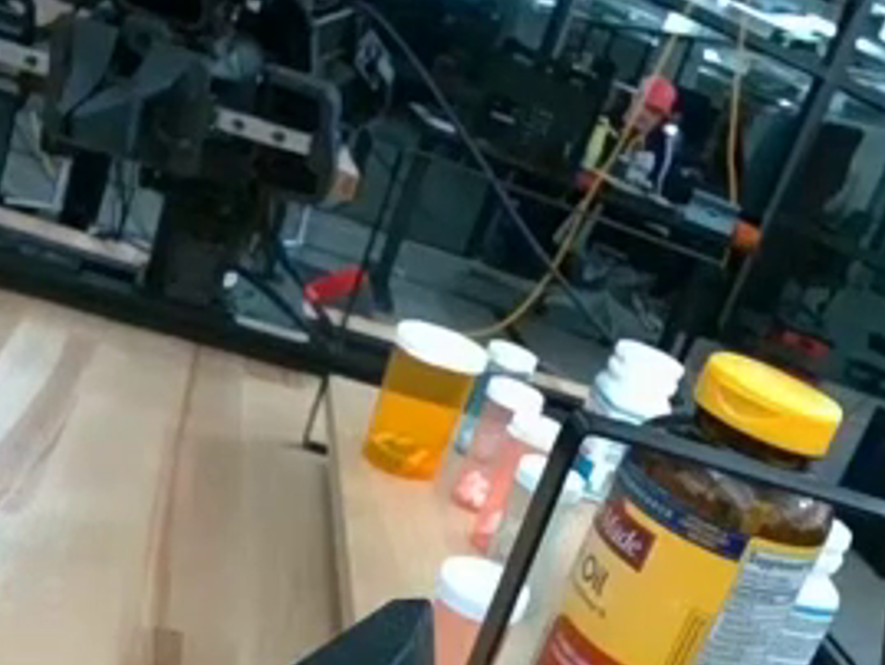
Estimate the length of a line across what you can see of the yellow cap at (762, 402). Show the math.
Physical size ≈ 4.3 cm
Endpoints: (702, 372), (832, 437)
Size in pixels = √((832 - 702)² + (437 - 372)²) = 145 px
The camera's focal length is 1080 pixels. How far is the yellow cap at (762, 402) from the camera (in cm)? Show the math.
Distance from the camera = focal length × physical size / size in pixels = 1080 × 4.3 / 145 = 32.0 cm
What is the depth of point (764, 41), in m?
4.690
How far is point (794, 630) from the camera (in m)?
0.392
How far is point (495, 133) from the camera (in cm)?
428.1
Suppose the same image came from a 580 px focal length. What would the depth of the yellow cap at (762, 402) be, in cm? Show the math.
Distance from the camera = focal length × physical size / size in pixels = 580 × 4.3 / 145 = 17.2 cm
